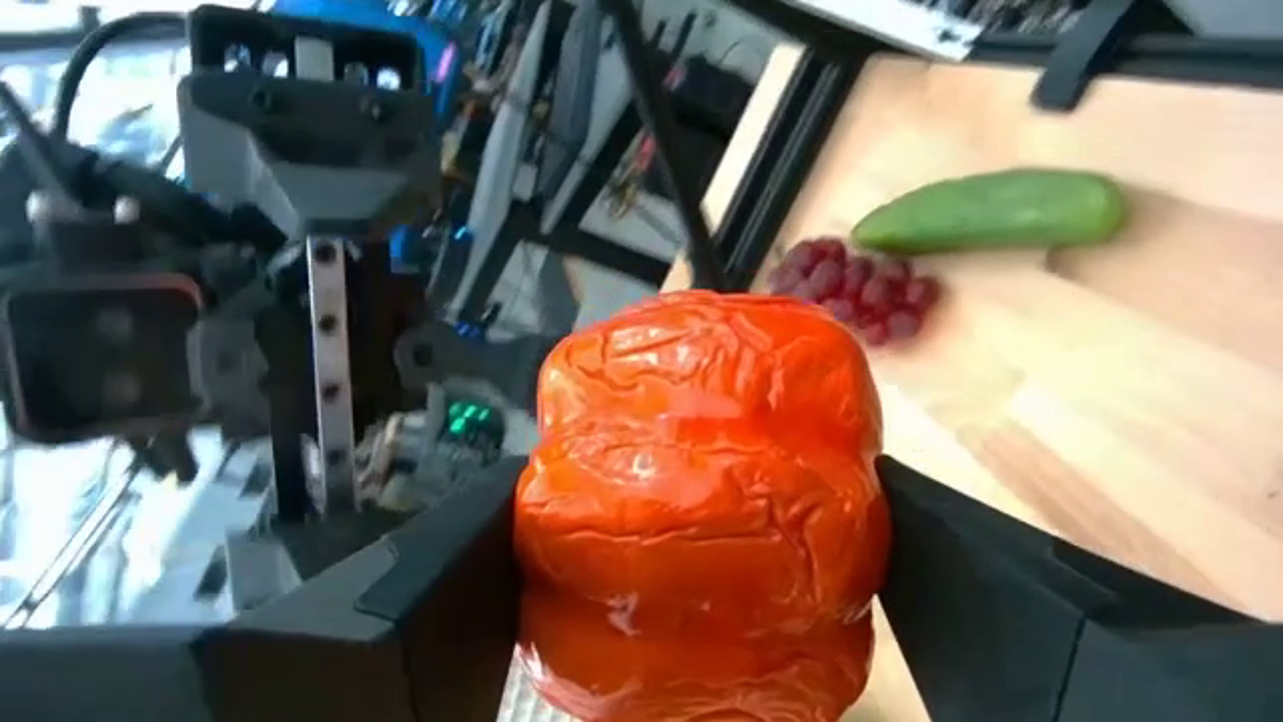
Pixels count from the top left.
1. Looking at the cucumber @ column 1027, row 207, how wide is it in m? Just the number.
0.036
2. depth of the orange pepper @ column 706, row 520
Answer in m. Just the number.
0.082
